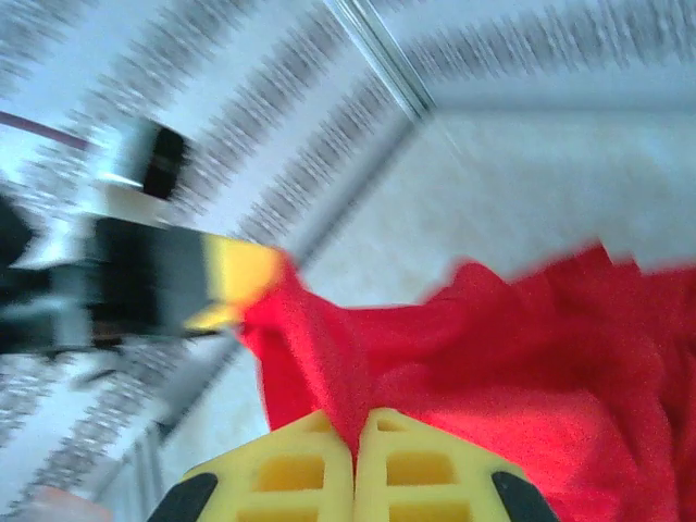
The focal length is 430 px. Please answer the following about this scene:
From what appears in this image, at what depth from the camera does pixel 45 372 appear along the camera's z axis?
0.622 m

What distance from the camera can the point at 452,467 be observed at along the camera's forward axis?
0.066 meters

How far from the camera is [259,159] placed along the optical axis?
683 millimetres

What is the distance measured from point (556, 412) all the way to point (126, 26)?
64.0 cm

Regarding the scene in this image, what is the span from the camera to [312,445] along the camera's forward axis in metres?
0.072

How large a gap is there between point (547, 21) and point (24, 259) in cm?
54.1

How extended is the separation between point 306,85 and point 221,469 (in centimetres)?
69.6

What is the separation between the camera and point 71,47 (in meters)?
0.524

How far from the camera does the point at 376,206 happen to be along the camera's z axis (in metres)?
0.669

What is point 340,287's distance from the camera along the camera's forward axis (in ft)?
1.992

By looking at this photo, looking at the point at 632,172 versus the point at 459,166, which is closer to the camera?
the point at 632,172

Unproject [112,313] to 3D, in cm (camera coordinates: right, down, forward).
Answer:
(-12.2, 2.5, 22.0)

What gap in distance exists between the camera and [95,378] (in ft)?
2.166

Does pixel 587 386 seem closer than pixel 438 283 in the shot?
Yes

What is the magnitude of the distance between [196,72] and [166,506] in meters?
0.652

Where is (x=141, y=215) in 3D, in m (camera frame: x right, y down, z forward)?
(-0.121, -0.029, 0.251)

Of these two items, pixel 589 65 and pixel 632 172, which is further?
pixel 589 65

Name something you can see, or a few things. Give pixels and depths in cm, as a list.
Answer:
- red cloth (511, 370): 30.6 cm
